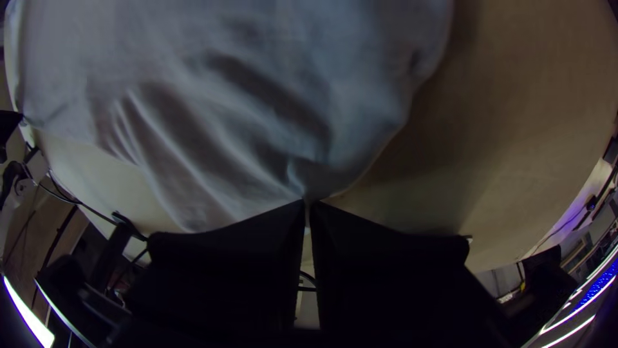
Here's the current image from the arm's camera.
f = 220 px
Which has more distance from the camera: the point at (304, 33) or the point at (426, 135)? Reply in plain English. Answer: My answer is the point at (426, 135).
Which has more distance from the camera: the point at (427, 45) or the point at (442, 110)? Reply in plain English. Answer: My answer is the point at (442, 110).
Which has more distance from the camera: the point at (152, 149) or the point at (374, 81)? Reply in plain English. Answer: My answer is the point at (152, 149).
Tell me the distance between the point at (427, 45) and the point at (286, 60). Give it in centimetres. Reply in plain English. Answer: About 5.2 centimetres apart.
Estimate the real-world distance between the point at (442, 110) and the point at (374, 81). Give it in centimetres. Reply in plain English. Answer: Looks like 4.1 centimetres.
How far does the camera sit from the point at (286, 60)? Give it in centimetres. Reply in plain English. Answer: 7.8 centimetres or so.
